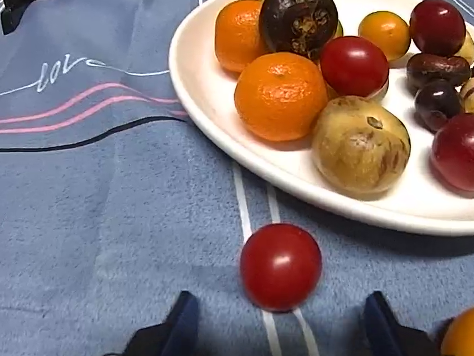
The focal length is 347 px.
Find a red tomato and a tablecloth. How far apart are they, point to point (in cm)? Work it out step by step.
Red tomato: pixel (280, 266), depth ≈ 11.5 cm
Tablecloth: pixel (27, 245), depth ≈ 13.0 cm
Offset across the image ≈ 11.9 cm
Depth offset = 13.0 - 11.5 = 1.5 cm
Distance = √(offset across the image² + depth offset²) = √(11.9² + 1.5²) = 12.0 cm
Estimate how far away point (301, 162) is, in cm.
16.5
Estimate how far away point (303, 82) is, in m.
0.148
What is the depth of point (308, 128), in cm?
15.6
